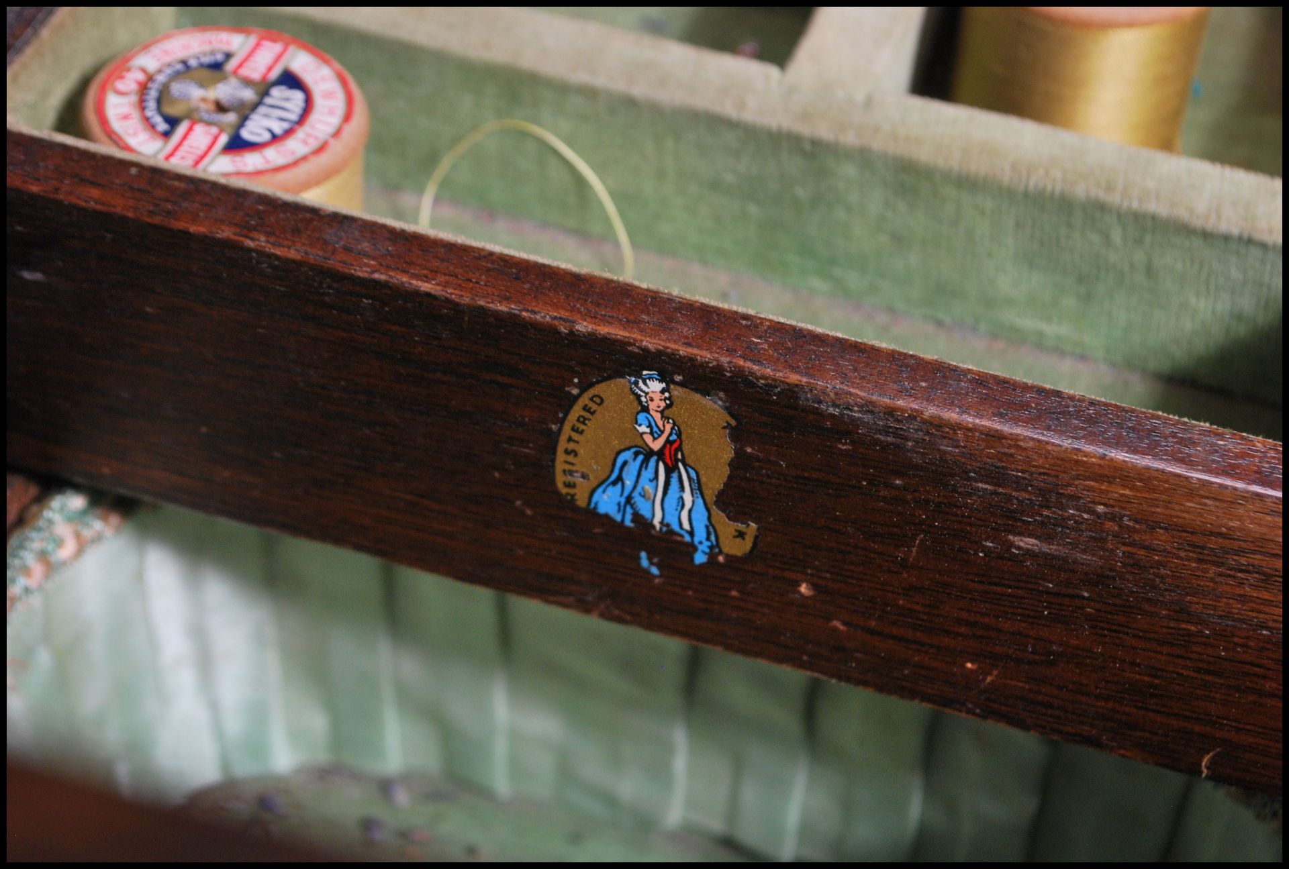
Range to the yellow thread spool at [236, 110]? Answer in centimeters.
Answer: 21.1 centimeters.
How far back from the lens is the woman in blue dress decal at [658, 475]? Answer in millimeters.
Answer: 185 millimeters.
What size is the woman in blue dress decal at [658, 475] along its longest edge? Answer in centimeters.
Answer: 1.9 centimeters.
